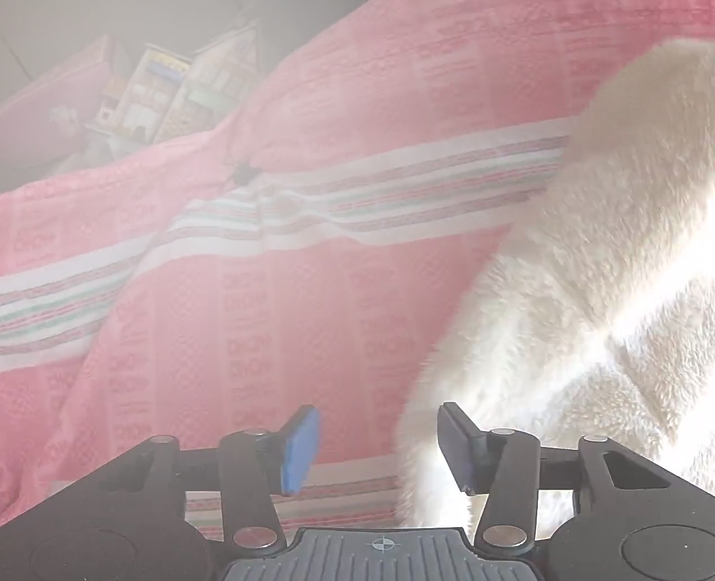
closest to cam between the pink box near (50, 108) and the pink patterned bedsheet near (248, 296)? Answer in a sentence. Comparing the pink box near (50, 108) with the pink patterned bedsheet near (248, 296), the nearer to the camera is the pink patterned bedsheet.
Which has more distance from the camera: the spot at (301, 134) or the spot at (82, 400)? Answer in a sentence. Comparing the spot at (301, 134) and the spot at (82, 400), the more distant object is the spot at (301, 134).
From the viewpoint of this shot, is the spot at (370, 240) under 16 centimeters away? No.
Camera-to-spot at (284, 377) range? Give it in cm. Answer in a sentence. From the lens, the spot at (284, 377) is about 30.9 centimeters away.
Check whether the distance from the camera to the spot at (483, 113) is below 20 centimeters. No.
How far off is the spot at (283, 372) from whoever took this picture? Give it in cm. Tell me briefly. The spot at (283, 372) sits 31.1 centimeters from the camera.
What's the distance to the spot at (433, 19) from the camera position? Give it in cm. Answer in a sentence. Seen from the camera, the spot at (433, 19) lies at a depth of 26.4 centimeters.
